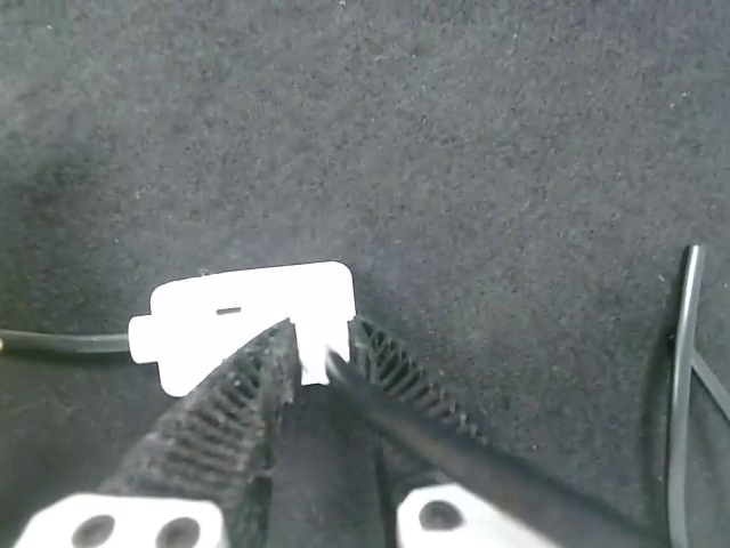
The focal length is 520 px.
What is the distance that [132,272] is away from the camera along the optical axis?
136mm

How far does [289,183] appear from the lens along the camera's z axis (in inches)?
5.43

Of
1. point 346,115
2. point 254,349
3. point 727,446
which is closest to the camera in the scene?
point 254,349

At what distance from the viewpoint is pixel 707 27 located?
14.7cm

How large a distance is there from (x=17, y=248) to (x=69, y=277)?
0.01 metres

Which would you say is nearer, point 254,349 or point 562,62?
point 254,349

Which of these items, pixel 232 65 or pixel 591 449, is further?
pixel 591 449

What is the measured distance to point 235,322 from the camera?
12.9cm

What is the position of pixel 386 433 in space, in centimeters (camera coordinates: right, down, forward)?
(0.5, 3.0, 9.5)

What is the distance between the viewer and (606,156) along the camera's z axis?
14.7 centimetres

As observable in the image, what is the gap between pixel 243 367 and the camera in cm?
11.1

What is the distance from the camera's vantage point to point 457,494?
7.7 centimetres

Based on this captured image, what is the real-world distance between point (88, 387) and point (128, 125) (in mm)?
69

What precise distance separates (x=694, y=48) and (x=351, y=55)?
9.8 cm

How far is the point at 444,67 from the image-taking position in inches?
5.50

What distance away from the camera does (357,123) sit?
13.9cm

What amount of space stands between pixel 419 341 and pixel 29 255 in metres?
0.10

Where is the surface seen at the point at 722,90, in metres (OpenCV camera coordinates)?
(0.105, -0.051, 0.149)

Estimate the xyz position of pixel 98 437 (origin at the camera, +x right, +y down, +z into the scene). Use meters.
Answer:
(-0.069, 0.046, 0.138)

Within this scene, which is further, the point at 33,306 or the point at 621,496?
the point at 621,496

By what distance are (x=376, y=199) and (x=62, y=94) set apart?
0.274ft

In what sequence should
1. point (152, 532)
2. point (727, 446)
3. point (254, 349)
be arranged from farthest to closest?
point (727, 446)
point (254, 349)
point (152, 532)
